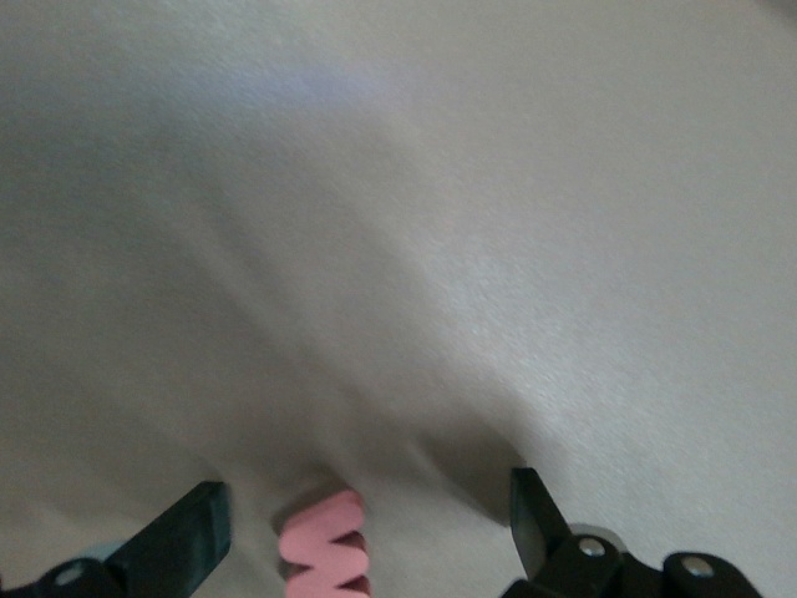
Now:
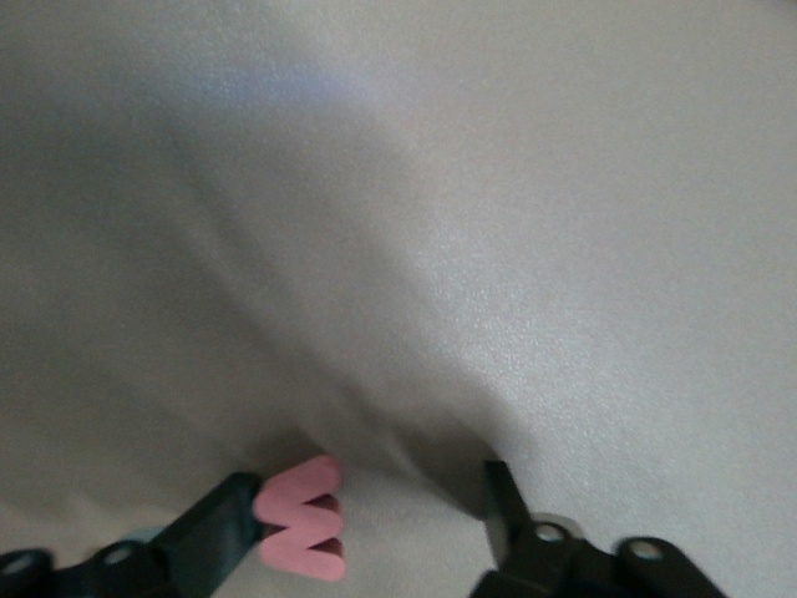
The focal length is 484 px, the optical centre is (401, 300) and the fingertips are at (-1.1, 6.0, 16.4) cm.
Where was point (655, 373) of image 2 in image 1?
[679, 376]
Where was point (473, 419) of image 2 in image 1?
[498, 424]
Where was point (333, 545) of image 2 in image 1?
[361, 583]
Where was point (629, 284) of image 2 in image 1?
[649, 288]
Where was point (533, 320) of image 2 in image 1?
[552, 324]
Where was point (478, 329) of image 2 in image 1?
[496, 333]
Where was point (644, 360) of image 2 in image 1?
[667, 364]
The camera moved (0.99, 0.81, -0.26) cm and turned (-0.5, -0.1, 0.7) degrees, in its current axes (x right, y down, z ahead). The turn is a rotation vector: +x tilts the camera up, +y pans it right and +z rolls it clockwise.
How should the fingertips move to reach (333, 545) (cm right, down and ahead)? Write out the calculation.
Same point in image 1: (361, 583)
Lens distortion: small
Corrected for the turn = (361, 583) rotated by (0.5, 0.1, -0.7) degrees = (365, 578)
Disparity in y = 578 - 545 = 33 px
Pixels from centre = 578 - 300 = 278 px
Depth = (focal length * move down - pixels from centre * move ahead) / disparity = (484 * 0.81 - 278 * (-0.26)) / 33 = (392.04 - (-72.28)) / 33 = 464.32 / 33 = 14.1 cm
Right of the camera = (x - centre x) * depth / focal length = (333 - 401) * 14.1 / 484 = -2.0 cm
Down from the camera = (y - centre y) * depth / focal length = (545 - 300) * 14.1 / 484 = 7.1 cm
From the fingertips = (right, down, depth) - fingertips = (-2.0, 7.1, 14.1) - (-1.1, 6.0, 16.4) = (-0.9, 1.1, -2.3) cm
Between the fingers? yes
